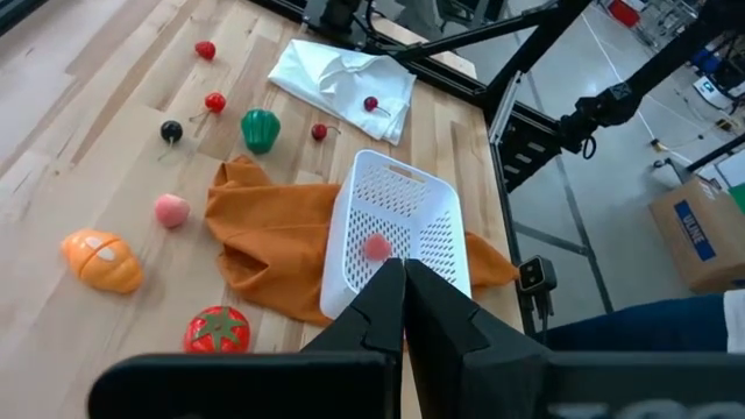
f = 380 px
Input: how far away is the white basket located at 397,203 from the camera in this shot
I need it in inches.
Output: 20.5in
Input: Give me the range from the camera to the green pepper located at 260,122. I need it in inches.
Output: 18.8in
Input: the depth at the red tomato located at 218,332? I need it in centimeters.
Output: 31.7cm
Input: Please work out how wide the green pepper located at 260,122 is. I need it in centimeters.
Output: 4.5cm
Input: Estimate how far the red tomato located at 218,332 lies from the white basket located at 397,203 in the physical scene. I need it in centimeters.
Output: 28.5cm
